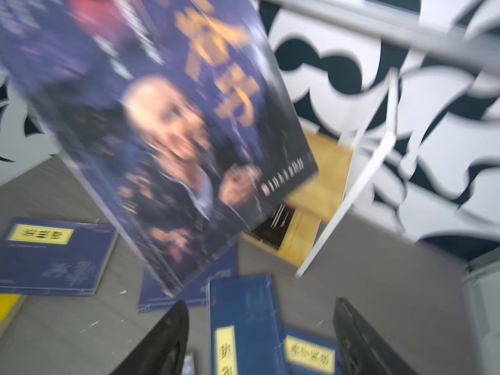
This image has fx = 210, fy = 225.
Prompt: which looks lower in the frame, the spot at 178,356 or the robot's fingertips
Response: The spot at 178,356.

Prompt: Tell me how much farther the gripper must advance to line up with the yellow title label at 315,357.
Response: 15.2 centimeters.

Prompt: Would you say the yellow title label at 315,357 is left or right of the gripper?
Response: Right.

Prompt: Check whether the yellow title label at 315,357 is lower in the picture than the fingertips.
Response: Yes.

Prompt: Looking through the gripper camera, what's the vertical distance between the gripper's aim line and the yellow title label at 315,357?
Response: 34.3 centimeters down.

